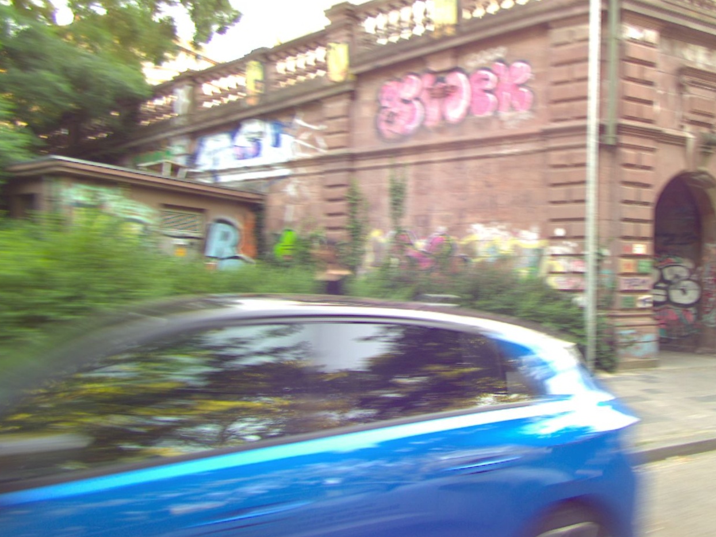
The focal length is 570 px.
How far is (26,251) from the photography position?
21.6 ft

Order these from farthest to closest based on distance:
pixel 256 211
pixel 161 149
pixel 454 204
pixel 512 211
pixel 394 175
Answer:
pixel 161 149 → pixel 256 211 → pixel 394 175 → pixel 454 204 → pixel 512 211

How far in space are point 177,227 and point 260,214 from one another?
2166 millimetres

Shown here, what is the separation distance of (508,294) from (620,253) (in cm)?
223

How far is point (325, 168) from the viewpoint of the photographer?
13.1 m

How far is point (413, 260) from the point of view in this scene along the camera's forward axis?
11.9 m

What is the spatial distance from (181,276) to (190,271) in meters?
0.17

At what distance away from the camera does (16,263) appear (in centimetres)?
688

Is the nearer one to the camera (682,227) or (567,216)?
(567,216)

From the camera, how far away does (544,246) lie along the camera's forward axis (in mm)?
10202

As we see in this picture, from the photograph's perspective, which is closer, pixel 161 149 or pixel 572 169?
pixel 572 169

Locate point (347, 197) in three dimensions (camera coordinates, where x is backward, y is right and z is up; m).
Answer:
(-12.85, -0.21, 1.51)

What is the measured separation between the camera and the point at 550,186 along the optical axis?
10083 mm

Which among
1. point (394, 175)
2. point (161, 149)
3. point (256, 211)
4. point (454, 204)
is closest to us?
point (454, 204)

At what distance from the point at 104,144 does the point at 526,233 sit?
12.9 m

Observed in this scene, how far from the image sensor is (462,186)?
37.0 ft

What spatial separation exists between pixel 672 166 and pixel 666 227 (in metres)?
2.34

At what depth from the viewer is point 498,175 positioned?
35.5 ft

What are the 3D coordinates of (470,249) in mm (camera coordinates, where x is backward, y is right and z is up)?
(-11198, 2264, 373)

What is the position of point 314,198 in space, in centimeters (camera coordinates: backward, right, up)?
(-1347, -97, 156)

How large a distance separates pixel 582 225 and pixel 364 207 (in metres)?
5.03

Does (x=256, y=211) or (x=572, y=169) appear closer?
(x=572, y=169)

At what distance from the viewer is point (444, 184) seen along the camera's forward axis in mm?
11551
